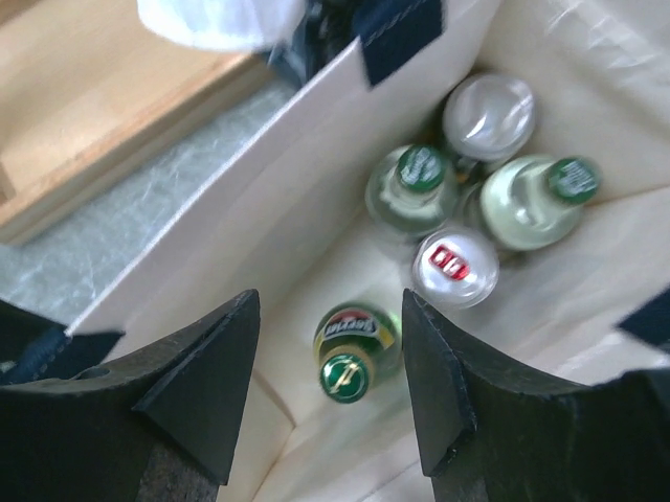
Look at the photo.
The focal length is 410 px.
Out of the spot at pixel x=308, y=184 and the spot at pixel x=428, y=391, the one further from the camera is the spot at pixel x=308, y=184.
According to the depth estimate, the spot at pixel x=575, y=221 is 10.5 inches from the camera.
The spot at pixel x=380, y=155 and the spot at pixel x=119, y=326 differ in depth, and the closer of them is the spot at pixel x=119, y=326.
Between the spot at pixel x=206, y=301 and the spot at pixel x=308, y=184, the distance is 3.7 inches.
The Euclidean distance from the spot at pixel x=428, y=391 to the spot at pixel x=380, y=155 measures 8.4 inches.
